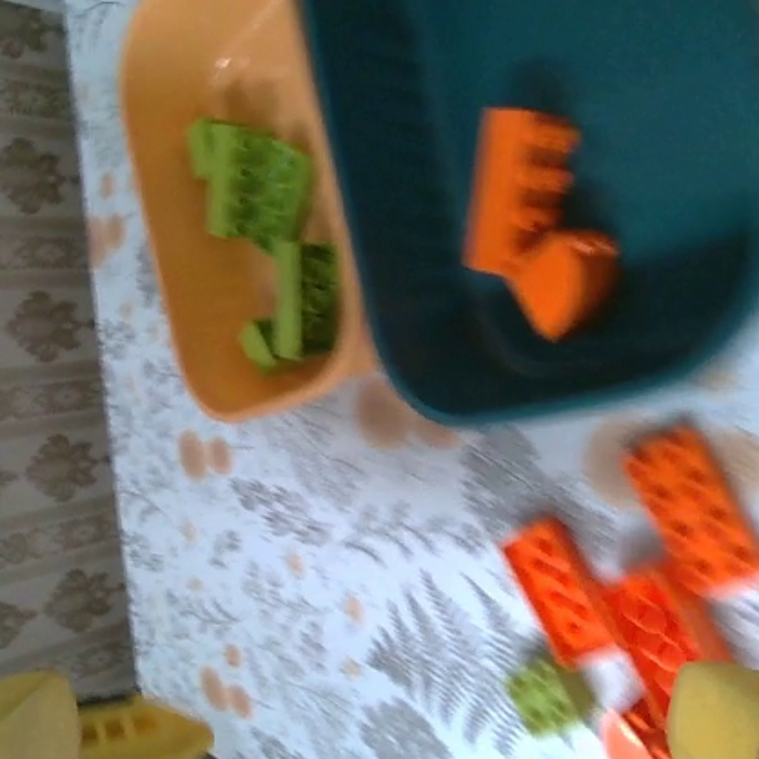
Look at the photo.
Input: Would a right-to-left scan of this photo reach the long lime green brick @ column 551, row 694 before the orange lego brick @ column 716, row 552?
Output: no
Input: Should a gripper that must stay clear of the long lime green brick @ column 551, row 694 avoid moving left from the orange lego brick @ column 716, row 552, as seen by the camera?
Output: yes
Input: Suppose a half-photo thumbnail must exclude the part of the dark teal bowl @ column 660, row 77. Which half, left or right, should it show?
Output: left
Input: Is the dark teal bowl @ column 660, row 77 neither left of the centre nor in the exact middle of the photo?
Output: yes
